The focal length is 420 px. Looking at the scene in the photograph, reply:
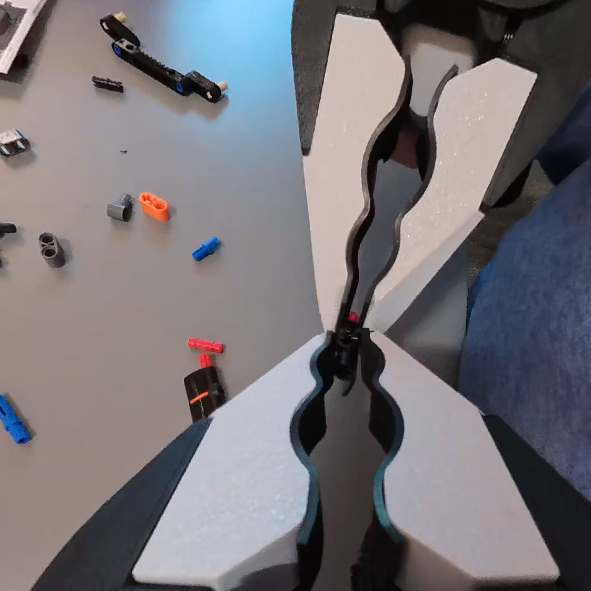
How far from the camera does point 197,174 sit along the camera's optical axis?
271 mm

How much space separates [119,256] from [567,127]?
9.68 inches

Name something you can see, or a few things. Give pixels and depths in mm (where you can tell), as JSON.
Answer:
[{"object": "red pin", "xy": [353, 318]}, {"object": "black connector", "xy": [344, 355], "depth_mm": 142}]

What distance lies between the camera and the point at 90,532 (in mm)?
68

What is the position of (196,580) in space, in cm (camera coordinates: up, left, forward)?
(-4.2, 1.5, 5.8)

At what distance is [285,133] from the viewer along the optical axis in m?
0.30

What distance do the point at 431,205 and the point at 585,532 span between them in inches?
4.17

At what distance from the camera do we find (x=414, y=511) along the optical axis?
65 mm

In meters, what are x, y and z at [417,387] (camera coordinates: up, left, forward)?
(-0.023, -0.030, 0.099)

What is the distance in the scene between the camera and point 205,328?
214 millimetres

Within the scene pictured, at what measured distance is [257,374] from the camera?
202mm

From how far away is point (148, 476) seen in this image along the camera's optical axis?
0.258ft

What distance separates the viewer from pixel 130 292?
0.731 ft
